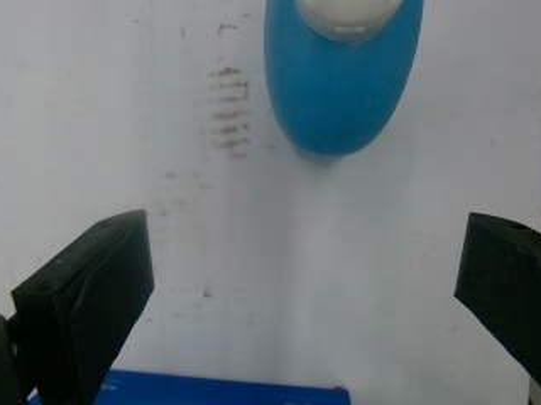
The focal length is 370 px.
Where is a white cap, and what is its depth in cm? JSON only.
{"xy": [345, 21], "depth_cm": 9.8}
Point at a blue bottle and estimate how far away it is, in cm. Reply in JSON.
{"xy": [335, 80], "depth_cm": 11.4}
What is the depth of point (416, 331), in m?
0.289
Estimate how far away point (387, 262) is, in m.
0.287
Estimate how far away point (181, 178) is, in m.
0.299
